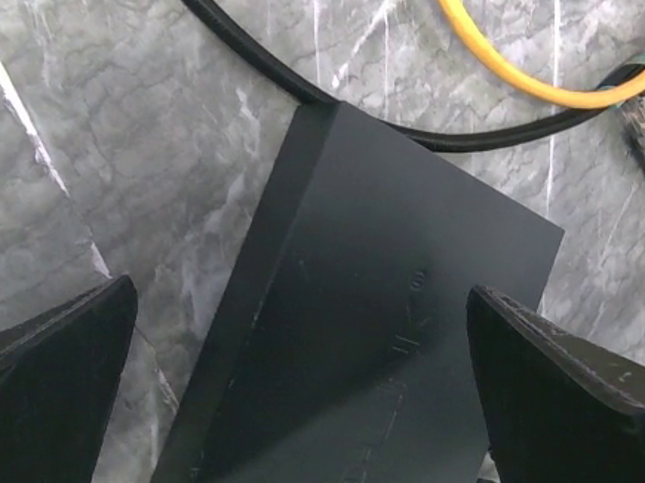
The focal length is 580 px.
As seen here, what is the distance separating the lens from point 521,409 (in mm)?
109

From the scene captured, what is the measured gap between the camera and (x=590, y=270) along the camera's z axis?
0.817 ft

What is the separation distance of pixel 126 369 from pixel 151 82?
0.253ft

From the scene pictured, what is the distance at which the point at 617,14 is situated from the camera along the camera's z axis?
23.6 centimetres

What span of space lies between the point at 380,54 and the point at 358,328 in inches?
3.41

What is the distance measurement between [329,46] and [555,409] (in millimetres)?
123

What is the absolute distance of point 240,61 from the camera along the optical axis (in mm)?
161

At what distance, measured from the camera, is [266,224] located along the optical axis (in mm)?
159

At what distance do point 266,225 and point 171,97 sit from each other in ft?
0.140

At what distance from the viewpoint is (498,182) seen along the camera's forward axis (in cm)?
21.6

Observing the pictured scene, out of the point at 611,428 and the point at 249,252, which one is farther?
the point at 249,252

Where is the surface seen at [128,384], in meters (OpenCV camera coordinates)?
(-0.053, 0.039, 0.158)

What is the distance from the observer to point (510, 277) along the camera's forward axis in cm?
18.9

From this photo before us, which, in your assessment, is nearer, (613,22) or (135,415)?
(135,415)

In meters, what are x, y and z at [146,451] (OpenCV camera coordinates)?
(-0.049, 0.059, 0.163)

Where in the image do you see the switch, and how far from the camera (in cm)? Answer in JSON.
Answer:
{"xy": [368, 372], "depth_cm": 16.5}

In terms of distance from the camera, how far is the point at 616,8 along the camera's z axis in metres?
0.235

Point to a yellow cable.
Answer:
(561, 94)
